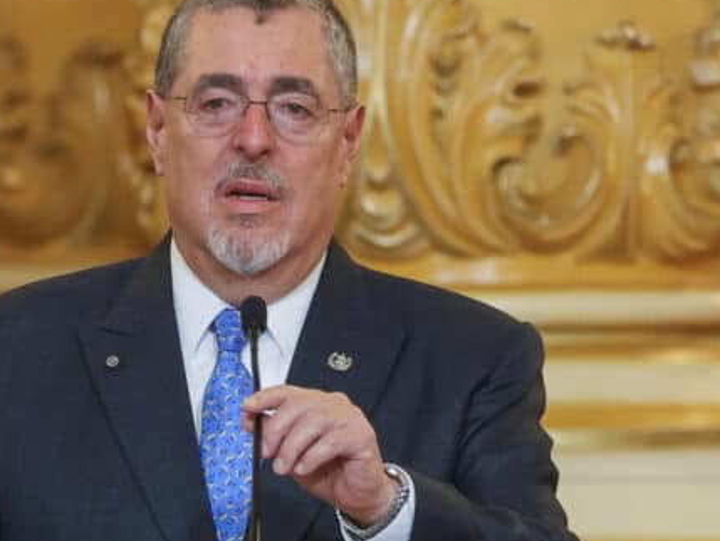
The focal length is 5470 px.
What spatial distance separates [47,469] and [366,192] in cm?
416

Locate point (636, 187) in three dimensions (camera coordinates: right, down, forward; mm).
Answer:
(532, -160, 10518)

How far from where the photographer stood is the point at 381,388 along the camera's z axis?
6.27 m

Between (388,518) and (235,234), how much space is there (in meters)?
0.79

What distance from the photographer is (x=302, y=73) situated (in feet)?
20.4

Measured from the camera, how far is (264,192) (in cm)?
625

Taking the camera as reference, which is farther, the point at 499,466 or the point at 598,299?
the point at 598,299

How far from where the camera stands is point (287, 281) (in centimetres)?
643

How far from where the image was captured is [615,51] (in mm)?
10433

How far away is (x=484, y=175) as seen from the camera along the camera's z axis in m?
10.3

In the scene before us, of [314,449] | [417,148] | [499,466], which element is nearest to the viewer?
[314,449]

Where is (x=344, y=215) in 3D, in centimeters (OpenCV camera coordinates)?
(-3, -10, 1039)

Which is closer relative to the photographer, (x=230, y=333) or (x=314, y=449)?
(x=314, y=449)

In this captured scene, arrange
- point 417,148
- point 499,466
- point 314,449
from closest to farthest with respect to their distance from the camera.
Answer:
point 314,449 → point 499,466 → point 417,148

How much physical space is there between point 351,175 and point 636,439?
74 cm

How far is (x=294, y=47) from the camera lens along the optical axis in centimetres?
622

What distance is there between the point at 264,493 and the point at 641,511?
3.87 metres

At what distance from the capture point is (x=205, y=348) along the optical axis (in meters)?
6.42

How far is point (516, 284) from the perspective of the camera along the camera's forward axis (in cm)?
1036

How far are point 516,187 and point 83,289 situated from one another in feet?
12.4

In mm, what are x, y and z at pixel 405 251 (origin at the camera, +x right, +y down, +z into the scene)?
(86, -37, 10409)

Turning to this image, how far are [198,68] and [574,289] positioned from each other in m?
4.21

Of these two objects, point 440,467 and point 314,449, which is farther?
point 440,467
